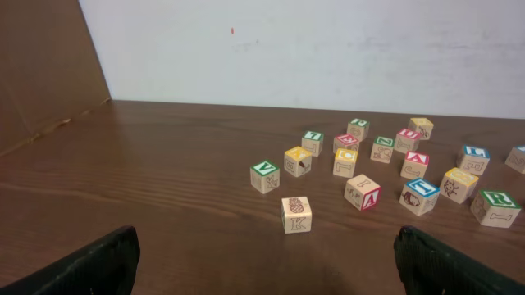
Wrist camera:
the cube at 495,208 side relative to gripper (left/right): Right
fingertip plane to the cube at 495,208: 16.5 centimetres
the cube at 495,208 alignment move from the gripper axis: Right 25.9 centimetres, then down 11.9 centimetres
